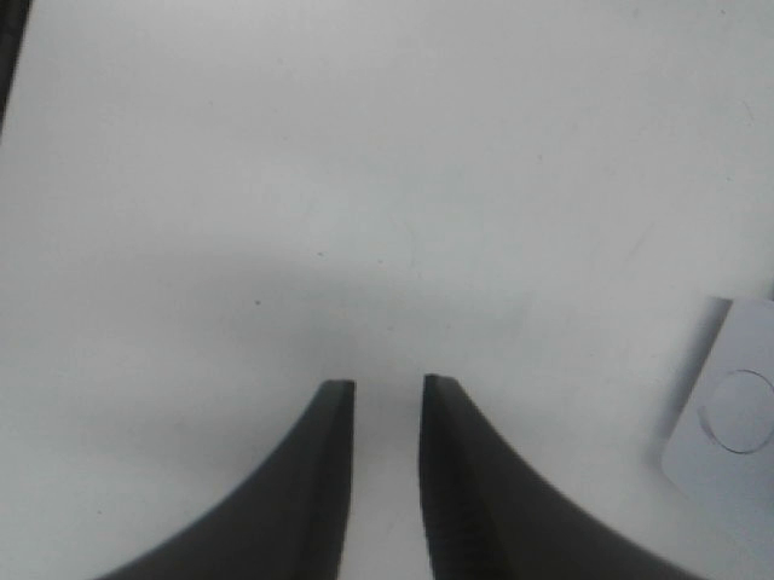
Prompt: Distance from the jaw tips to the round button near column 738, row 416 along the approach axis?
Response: 0.118 meters

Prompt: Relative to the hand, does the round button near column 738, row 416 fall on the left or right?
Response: right

